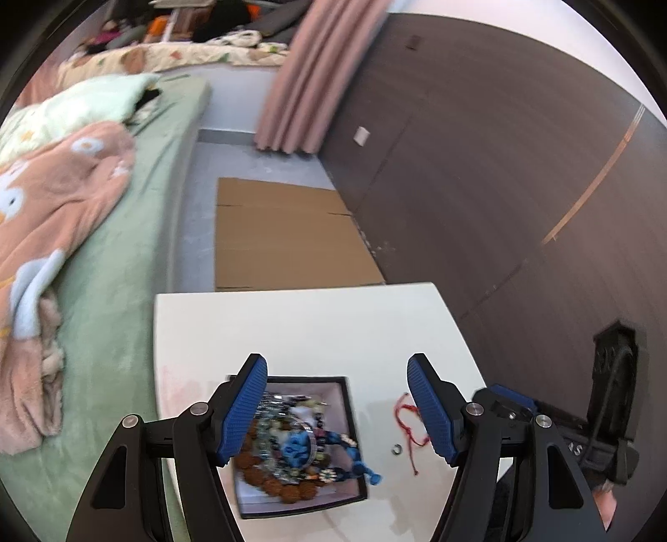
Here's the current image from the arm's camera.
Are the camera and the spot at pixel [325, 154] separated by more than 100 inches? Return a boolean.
false

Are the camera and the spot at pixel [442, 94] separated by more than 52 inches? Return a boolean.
false

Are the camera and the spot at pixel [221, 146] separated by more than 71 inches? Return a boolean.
false

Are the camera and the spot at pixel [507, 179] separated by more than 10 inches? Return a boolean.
true

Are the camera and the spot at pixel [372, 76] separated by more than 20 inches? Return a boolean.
true

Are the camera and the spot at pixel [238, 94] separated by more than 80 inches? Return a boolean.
false

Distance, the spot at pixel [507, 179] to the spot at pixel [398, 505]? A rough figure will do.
32 inches

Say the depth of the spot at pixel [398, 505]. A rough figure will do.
8 inches

